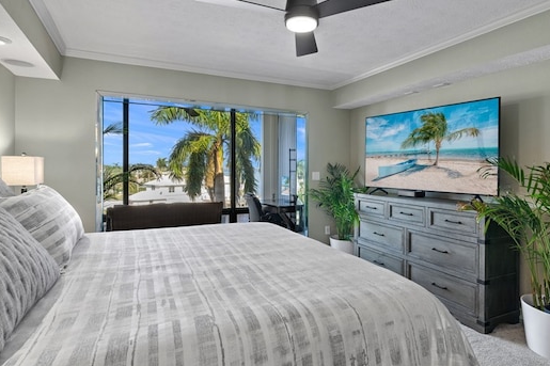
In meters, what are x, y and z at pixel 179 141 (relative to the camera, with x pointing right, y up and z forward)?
(-1.58, 0.70, 5.36)

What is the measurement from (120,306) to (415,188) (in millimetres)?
3129

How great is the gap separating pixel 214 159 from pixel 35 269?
4.25 meters

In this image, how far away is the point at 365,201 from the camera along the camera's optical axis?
149 inches

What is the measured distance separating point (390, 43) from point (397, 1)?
2.65ft

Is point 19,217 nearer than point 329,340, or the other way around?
point 329,340

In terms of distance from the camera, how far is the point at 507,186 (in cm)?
283

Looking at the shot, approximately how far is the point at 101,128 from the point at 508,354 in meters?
4.27

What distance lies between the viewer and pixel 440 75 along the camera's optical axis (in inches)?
120

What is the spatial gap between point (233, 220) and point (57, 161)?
2.61 metres

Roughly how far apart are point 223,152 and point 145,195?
1.40m

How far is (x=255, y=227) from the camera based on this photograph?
259 centimetres

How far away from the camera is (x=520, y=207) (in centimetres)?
226

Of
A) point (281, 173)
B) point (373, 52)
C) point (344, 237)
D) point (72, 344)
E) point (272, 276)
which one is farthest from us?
point (281, 173)

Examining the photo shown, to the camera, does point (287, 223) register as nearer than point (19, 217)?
No

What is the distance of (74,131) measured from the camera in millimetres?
3478

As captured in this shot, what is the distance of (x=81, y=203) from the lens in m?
3.53

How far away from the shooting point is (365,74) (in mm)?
4011

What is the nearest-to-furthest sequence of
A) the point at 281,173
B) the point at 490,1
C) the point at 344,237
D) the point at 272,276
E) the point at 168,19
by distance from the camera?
the point at 272,276
the point at 490,1
the point at 168,19
the point at 344,237
the point at 281,173

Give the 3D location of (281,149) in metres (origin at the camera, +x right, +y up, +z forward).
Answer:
(0.13, 0.61, 5.77)

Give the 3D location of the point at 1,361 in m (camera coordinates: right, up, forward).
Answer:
(-0.71, -0.46, 0.88)

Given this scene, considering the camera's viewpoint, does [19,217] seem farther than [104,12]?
No

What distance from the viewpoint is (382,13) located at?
241cm
